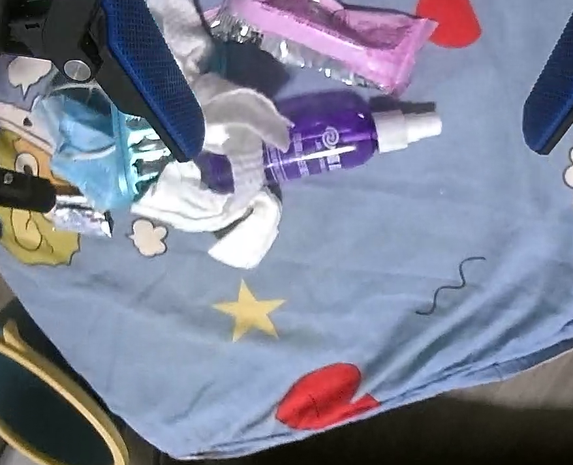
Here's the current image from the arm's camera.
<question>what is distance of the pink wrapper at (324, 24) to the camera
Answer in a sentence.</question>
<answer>That's 18.0 cm.</answer>
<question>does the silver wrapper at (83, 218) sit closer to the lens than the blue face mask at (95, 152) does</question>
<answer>no</answer>
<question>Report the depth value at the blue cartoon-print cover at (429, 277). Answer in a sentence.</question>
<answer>The camera is 25.7 cm from the blue cartoon-print cover at (429, 277).</answer>
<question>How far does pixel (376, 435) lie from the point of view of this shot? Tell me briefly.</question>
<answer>Close to 67.7 cm.</answer>
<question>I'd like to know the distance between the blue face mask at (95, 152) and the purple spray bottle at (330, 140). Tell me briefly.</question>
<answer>Around 13.9 cm.</answer>
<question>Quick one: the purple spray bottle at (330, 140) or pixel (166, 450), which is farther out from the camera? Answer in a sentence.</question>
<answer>Pixel (166, 450) is further away.</answer>
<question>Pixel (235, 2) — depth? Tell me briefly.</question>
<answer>Somewhere near 17.8 cm.</answer>
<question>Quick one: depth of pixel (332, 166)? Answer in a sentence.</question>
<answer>It's roughly 21.0 cm from the lens.</answer>
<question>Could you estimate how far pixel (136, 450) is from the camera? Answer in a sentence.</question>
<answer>It's roughly 83.1 cm from the lens.</answer>
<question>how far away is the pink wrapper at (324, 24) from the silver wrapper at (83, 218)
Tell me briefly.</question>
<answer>About 20.1 cm, straight-line.</answer>
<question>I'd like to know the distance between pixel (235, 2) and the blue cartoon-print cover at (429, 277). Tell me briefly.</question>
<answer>approx 20.8 cm</answer>
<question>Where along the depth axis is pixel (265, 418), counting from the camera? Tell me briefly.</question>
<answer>33.2 cm, roughly.</answer>
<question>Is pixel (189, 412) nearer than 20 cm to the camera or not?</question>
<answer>no</answer>
